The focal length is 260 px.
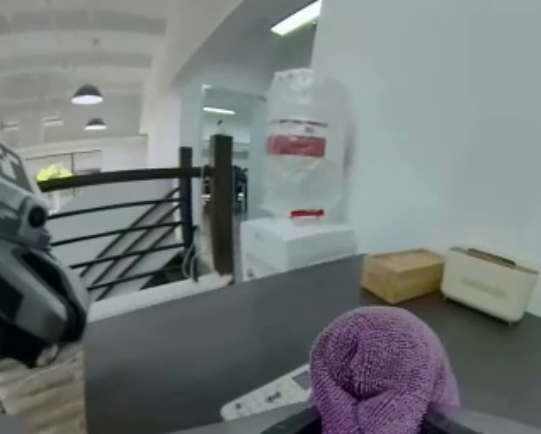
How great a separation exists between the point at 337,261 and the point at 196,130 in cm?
398.0

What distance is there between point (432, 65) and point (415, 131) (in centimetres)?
19.8

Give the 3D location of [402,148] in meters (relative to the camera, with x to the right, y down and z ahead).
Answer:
(0.365, -0.215, 0.687)

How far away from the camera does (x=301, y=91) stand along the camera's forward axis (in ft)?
2.439

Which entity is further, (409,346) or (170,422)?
(170,422)

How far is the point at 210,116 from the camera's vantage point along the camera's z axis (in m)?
4.436

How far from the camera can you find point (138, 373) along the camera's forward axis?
0.329m

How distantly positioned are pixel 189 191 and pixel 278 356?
2.354 m

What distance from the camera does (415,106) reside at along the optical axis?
643mm

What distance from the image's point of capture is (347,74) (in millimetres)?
873

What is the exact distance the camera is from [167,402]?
0.275 meters

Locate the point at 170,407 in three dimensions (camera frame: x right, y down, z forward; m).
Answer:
(-0.136, 0.213, 0.267)

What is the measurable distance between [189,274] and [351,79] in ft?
6.448

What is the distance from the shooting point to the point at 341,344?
81 millimetres

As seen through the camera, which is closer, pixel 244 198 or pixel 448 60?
pixel 448 60

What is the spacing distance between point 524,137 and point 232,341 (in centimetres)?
72.9

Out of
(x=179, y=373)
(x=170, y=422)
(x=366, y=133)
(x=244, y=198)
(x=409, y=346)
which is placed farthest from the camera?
(x=244, y=198)

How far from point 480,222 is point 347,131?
549mm

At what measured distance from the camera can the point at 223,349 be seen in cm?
37.5

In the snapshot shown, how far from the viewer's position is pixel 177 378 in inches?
12.48

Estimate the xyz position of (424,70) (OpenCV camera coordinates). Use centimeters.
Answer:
(38.9, -44.0, 61.4)

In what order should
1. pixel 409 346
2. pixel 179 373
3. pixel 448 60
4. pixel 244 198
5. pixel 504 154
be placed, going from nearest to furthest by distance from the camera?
pixel 409 346 < pixel 179 373 < pixel 504 154 < pixel 448 60 < pixel 244 198

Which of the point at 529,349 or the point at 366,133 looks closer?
the point at 529,349
